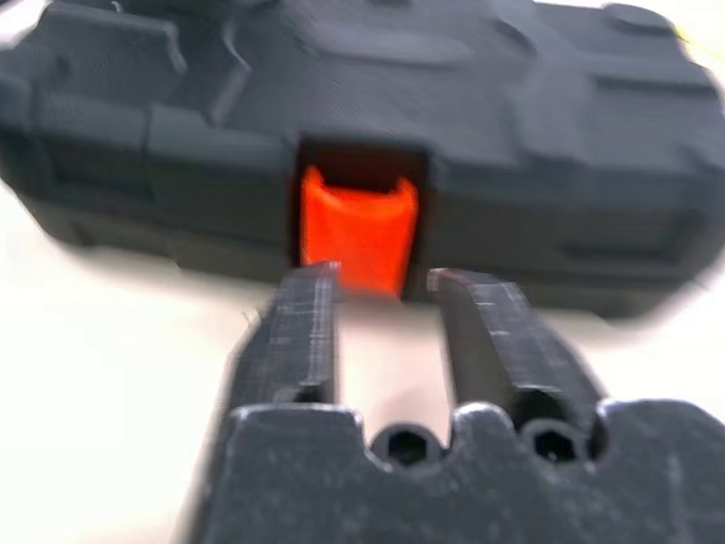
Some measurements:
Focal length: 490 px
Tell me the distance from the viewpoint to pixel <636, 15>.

7.6in, roughly.

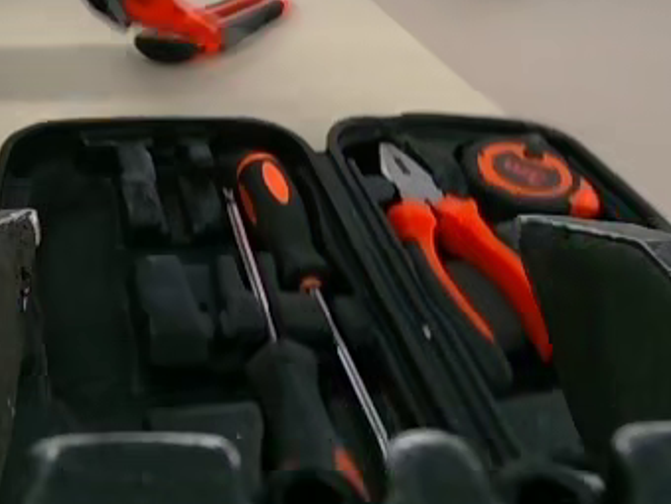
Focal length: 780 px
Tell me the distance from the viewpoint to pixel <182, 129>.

14.1in, roughly.

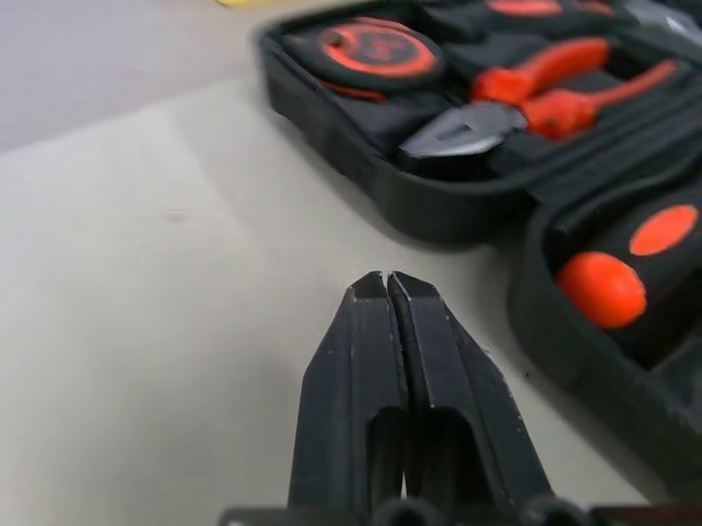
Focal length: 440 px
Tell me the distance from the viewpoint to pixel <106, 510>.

3.7in, roughly.

